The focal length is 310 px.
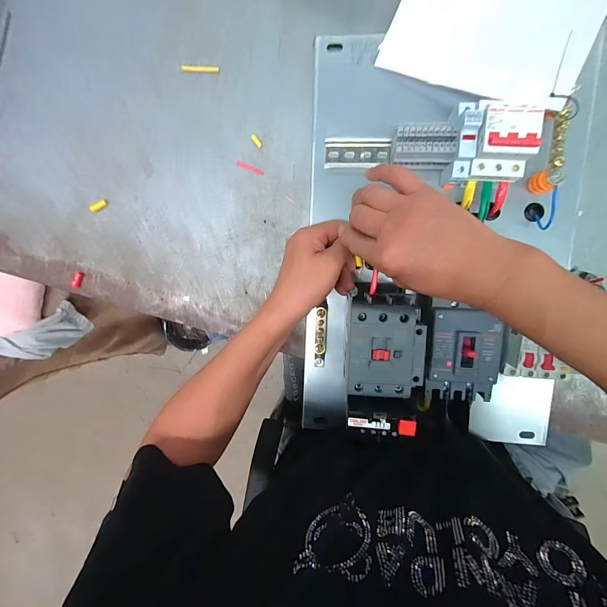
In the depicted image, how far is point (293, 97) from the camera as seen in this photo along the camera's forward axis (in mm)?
396

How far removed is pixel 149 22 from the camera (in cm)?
40.9

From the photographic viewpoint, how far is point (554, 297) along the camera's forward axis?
239 mm

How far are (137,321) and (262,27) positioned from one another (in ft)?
2.660

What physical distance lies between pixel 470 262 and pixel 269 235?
0.261 meters

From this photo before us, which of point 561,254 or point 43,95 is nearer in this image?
point 561,254

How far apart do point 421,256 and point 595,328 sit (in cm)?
13.7

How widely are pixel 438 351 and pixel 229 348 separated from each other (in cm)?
23.2

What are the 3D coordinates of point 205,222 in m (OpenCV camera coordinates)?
(-0.135, -0.111, 0.429)

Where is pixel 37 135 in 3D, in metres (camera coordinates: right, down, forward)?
(-0.370, -0.235, 0.436)

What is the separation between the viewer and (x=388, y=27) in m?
0.372

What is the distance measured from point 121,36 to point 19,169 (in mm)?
233

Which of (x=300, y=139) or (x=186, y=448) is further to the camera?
(x=300, y=139)

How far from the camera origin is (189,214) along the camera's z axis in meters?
0.430

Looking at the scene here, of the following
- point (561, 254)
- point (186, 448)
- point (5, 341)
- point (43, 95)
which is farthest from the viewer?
point (5, 341)

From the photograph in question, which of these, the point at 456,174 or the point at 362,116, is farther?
the point at 362,116

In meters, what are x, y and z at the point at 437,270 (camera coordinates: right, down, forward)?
(0.110, -0.027, 0.256)

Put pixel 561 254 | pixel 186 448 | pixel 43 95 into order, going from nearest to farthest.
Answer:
pixel 186 448, pixel 561 254, pixel 43 95

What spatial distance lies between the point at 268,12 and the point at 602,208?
48.2cm

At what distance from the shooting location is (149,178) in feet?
1.406

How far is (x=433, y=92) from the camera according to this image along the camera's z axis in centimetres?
36.5

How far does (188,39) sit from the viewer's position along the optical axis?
1.337 feet

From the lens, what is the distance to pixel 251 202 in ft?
1.393
